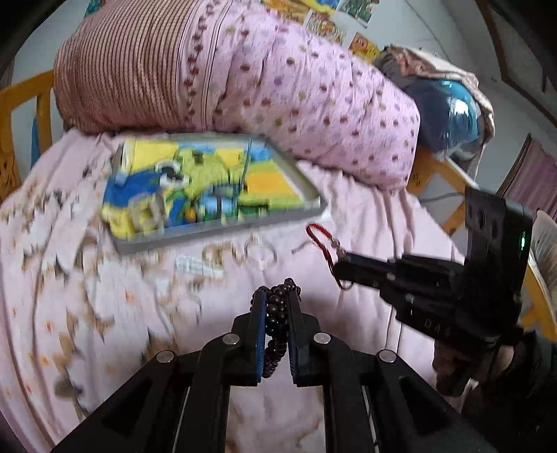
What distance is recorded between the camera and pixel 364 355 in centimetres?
6.9

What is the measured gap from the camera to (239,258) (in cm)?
27.4

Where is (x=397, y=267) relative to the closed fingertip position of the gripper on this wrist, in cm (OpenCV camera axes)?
(10.6, -1.3, 3.3)

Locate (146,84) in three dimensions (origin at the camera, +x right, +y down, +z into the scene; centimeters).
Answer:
(-24.7, -30.4, 27.0)

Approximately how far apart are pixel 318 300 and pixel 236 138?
1.259 feet

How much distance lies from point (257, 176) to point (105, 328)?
1.215 feet

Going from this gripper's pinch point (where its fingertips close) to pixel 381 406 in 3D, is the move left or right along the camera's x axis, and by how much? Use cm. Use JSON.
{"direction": "right", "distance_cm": 3.5}

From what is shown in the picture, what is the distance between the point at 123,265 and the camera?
204mm

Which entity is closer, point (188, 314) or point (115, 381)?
point (115, 381)

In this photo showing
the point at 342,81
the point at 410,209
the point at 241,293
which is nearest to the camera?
the point at 241,293

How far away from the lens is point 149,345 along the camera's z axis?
161 millimetres

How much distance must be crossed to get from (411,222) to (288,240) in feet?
1.250

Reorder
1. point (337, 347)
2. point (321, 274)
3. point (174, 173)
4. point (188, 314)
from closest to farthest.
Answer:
point (337, 347), point (188, 314), point (321, 274), point (174, 173)

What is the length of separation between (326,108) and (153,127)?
40.6 cm

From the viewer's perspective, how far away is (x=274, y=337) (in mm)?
105

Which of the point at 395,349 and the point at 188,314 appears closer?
the point at 188,314

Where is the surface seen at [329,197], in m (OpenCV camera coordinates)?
(0.124, -0.103, 0.467)

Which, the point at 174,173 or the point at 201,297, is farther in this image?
the point at 174,173

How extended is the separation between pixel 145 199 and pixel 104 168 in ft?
0.552

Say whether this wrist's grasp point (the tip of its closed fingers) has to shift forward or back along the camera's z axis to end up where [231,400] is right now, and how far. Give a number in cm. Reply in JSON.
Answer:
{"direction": "forward", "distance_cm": 2.1}

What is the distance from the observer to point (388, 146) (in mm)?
462

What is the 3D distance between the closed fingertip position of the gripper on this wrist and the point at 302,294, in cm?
14.3

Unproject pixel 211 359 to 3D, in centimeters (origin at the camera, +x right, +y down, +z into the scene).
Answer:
(-2.3, 4.1, 6.5)

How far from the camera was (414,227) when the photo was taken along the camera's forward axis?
1.532 ft

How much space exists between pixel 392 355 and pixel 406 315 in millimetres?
64

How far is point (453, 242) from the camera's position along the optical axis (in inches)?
19.86

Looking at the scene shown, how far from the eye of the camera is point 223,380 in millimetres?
58
